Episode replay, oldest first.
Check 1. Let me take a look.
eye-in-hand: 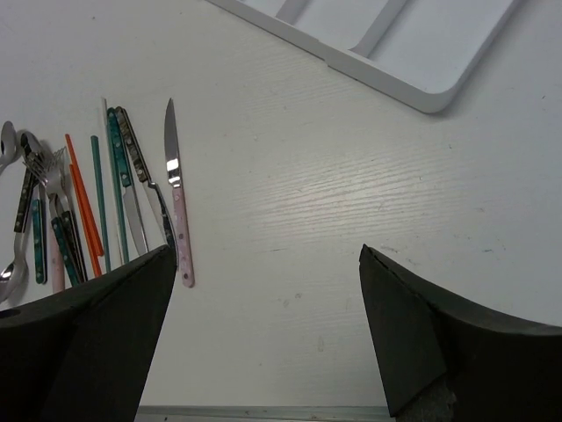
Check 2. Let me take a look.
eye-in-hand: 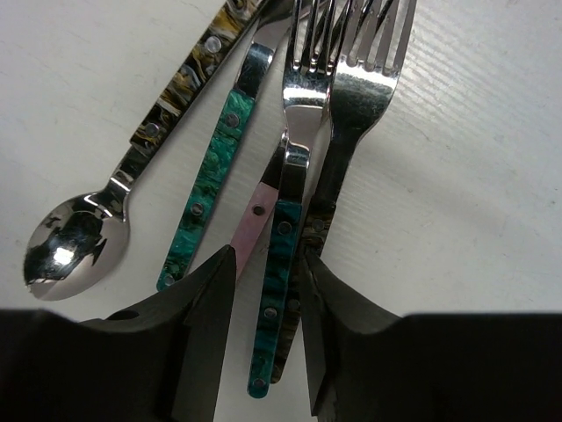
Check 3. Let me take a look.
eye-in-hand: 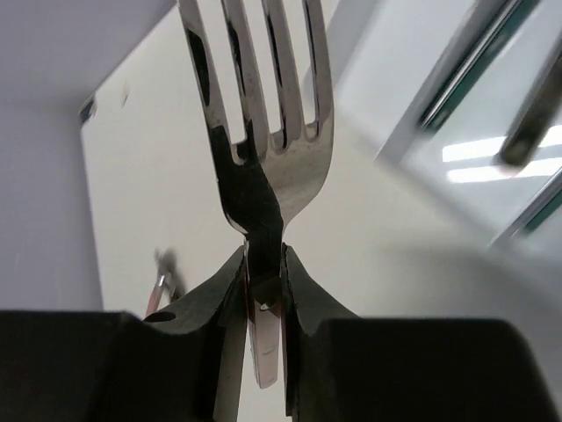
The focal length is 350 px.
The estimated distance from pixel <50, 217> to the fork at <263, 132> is 0.811 m.
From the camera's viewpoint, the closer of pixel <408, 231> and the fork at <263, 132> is the fork at <263, 132>.
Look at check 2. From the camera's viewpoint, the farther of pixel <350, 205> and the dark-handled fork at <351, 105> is pixel <350, 205>.
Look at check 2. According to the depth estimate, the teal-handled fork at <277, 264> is 0.164 m from the camera.
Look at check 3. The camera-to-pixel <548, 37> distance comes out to 0.171 m.
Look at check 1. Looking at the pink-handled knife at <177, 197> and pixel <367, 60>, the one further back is the pink-handled knife at <177, 197>.
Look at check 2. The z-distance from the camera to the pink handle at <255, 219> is 0.165 m.
